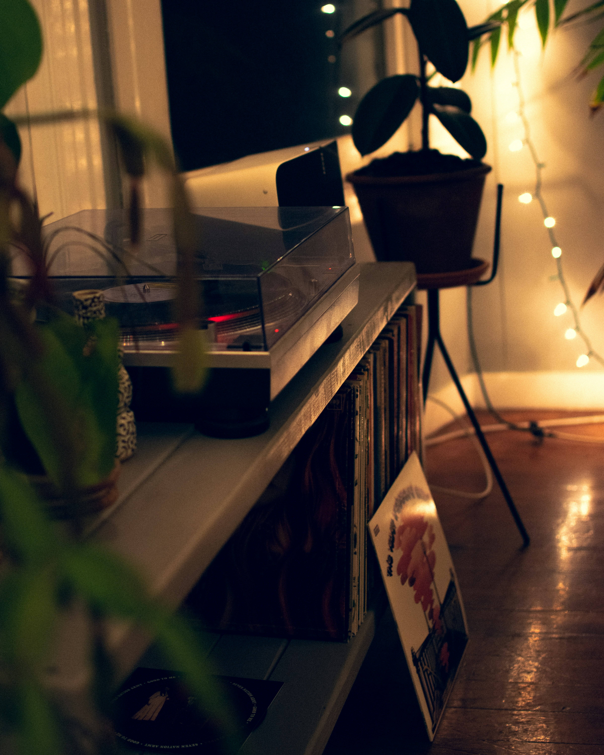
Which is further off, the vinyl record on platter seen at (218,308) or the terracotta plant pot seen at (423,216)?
the terracotta plant pot

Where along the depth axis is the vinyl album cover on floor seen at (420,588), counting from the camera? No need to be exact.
2.0 m

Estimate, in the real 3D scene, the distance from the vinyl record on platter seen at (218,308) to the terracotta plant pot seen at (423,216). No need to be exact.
0.9 m

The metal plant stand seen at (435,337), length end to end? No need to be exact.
0.7 m

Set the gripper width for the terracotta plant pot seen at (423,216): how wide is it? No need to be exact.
0.2 m

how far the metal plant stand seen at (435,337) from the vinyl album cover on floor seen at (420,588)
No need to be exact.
0.7 m

